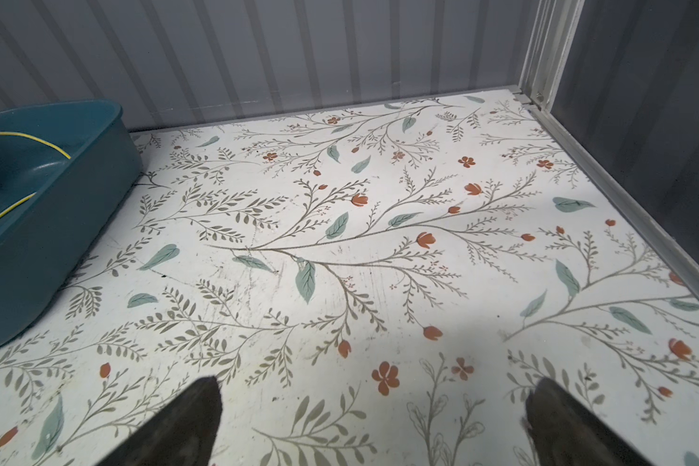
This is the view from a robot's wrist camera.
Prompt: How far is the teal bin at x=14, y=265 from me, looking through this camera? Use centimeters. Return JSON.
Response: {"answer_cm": 20.9}

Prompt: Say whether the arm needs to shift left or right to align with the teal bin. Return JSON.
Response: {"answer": "left"}

